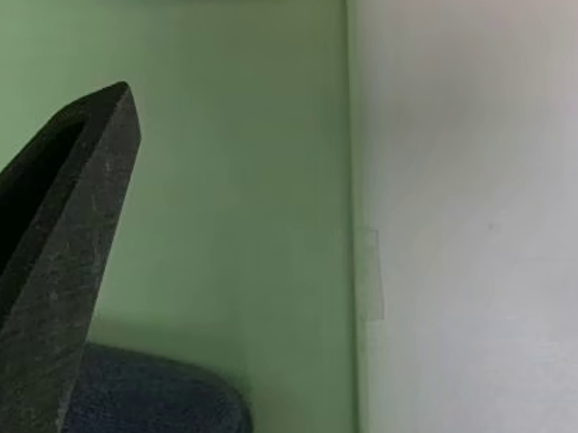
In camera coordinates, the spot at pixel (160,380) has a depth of 0.29 metres.
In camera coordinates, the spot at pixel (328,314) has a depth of 0.31 metres.
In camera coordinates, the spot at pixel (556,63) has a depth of 0.30 metres.
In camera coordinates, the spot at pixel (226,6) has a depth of 0.33 metres.
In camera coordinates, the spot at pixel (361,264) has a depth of 0.31 metres.
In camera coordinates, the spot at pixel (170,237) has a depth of 0.33 metres.
